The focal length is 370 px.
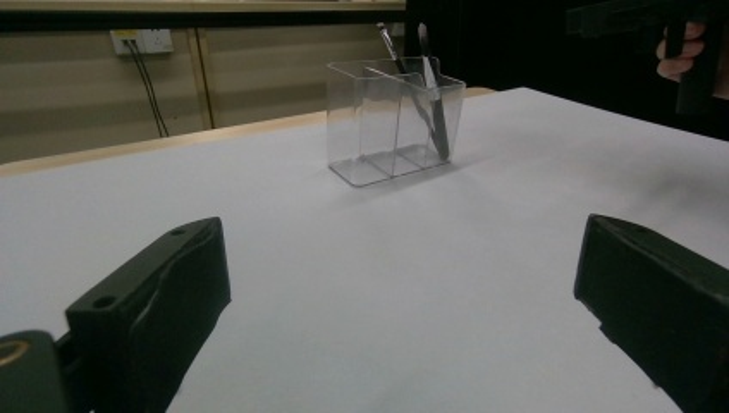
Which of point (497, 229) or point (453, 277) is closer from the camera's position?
point (453, 277)

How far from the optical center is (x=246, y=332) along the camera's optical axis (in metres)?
0.205

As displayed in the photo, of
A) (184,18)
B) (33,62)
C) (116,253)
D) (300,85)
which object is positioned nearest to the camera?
(116,253)

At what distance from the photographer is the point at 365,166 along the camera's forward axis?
0.341 meters

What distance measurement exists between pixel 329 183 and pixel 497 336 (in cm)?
20.6

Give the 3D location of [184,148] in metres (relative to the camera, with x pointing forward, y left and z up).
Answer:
(0.404, 0.196, 0.063)

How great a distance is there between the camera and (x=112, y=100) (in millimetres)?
1236

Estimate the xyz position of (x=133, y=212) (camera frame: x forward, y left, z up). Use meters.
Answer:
(0.298, 0.186, -0.004)

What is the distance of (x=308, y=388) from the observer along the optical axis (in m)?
0.180

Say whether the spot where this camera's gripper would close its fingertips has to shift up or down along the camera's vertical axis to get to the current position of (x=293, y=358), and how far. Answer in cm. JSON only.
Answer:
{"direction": "down", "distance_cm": 7.1}

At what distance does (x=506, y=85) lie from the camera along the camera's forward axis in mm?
1349

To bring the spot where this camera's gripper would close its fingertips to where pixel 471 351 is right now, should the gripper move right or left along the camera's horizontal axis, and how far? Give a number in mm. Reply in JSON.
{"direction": "right", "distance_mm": 48}

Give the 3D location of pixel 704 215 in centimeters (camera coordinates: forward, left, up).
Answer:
(33.7, -30.9, -0.8)

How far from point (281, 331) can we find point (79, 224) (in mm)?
194

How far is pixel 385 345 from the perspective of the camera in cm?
20.3

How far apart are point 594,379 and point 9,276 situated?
1.139 feet

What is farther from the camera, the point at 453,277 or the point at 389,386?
the point at 453,277

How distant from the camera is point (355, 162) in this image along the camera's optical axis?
33.6cm

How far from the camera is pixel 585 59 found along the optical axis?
1062mm

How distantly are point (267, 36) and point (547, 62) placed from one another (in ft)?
3.357

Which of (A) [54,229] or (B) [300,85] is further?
(B) [300,85]

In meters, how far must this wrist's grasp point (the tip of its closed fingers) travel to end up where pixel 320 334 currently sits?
0.118

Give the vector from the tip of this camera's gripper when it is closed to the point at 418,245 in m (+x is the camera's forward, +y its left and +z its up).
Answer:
(0.166, -0.031, -0.021)

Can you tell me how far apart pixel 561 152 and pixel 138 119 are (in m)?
1.366

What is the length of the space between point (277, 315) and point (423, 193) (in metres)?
0.185

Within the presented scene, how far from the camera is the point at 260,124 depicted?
1.767 ft

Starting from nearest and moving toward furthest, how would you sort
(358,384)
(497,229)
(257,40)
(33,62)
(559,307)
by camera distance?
(358,384) < (559,307) < (497,229) < (33,62) < (257,40)
